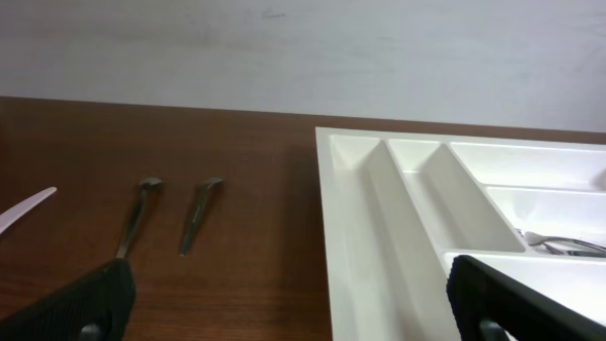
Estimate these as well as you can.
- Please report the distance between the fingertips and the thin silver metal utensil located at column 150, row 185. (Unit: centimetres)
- ~35.7cm.
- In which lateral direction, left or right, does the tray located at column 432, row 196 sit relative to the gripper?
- Right.
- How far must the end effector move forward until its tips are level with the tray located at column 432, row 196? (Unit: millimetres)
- ~293mm.
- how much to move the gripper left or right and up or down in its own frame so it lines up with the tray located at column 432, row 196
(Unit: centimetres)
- 17.9cm right and 16.3cm down.
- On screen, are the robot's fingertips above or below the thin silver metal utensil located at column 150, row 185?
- Below.
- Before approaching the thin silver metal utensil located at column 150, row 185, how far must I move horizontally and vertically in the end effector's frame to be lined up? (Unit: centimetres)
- 17.6cm left and 13.8cm down.
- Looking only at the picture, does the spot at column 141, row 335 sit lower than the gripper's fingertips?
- Yes.
